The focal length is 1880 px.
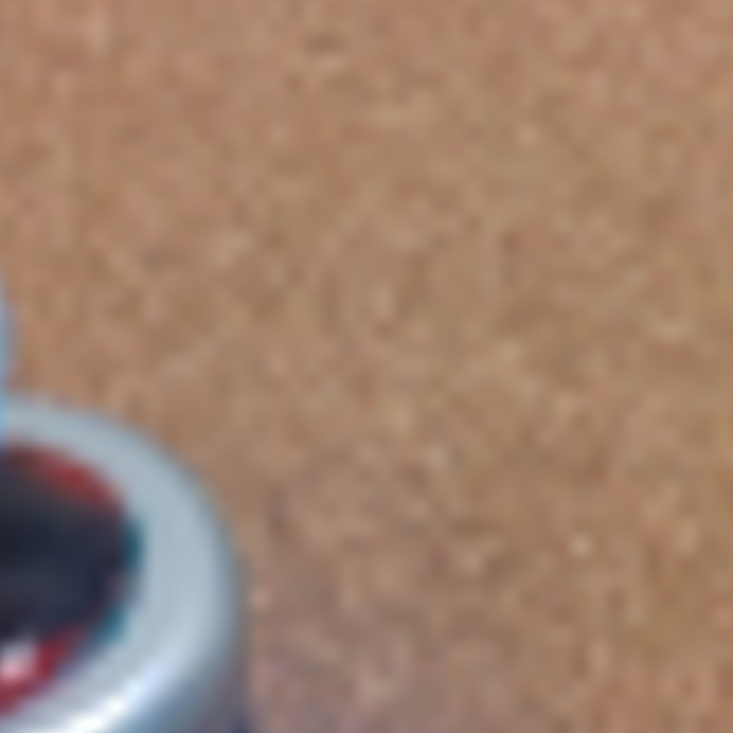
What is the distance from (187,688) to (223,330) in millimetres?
105

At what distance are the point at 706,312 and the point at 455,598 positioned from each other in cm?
8.0

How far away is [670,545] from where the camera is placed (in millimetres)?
286

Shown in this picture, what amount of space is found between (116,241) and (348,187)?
44mm

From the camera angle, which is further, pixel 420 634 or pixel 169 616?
pixel 420 634

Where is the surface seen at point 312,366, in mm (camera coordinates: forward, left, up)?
(309, 9, 0)

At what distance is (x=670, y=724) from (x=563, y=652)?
1.9 cm

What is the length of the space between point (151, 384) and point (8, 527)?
7.9 centimetres

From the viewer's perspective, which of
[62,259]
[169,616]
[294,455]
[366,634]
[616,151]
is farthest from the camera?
[616,151]

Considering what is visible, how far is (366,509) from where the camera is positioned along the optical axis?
0.29 meters

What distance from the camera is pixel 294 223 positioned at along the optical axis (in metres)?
0.34

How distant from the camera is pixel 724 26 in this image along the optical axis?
39.1 cm

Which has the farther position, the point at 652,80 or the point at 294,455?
the point at 652,80

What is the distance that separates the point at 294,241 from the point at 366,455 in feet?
0.17

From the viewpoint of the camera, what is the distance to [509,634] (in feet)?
0.89

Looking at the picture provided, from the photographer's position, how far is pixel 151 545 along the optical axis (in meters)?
0.23

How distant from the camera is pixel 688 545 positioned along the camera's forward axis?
0.939 ft

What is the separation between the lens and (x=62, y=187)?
340mm

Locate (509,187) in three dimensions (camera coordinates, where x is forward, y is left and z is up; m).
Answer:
(0.347, -0.027, 0.033)

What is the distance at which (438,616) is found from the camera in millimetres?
273

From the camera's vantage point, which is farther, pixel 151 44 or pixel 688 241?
pixel 151 44

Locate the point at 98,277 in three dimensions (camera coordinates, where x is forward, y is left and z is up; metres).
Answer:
(0.322, 0.045, 0.015)

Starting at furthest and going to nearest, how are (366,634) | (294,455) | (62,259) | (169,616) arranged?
(62,259) > (294,455) > (366,634) > (169,616)
